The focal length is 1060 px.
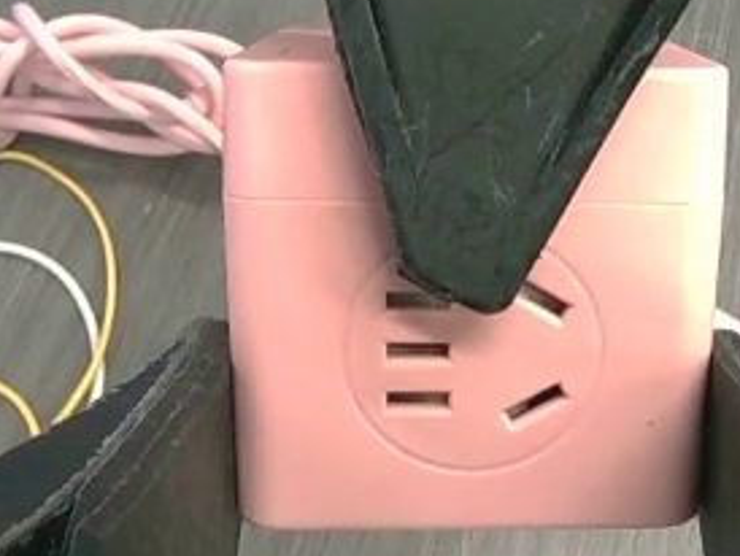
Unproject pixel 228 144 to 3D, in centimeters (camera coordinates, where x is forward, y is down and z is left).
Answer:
(12.3, -1.5, 1.6)

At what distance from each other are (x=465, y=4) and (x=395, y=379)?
45 mm

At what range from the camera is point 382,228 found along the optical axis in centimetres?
12.2

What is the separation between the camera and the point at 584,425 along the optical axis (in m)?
0.126

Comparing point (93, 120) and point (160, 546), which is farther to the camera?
point (93, 120)

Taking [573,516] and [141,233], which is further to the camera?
[141,233]

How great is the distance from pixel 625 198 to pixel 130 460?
6.0 centimetres

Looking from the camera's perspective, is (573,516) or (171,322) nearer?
(573,516)

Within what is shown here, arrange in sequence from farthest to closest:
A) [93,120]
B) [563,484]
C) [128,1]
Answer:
[128,1], [93,120], [563,484]

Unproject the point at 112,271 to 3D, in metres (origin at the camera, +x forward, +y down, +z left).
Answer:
(0.409, -0.003, 0.095)

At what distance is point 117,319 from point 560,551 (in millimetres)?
179

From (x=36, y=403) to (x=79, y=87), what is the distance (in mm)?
119

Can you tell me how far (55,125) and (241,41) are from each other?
0.086 meters

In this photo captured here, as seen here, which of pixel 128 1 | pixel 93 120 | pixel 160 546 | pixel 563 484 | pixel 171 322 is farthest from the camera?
pixel 128 1

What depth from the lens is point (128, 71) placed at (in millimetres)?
456

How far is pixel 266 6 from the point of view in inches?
18.46

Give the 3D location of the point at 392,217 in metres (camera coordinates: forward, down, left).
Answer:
(0.113, -0.007, -0.003)

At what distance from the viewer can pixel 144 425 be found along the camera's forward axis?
0.106 meters

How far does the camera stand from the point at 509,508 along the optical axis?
5.07 inches

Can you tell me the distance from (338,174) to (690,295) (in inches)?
1.70

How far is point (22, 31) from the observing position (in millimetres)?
398

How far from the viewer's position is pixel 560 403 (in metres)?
0.126

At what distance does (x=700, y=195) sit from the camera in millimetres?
118
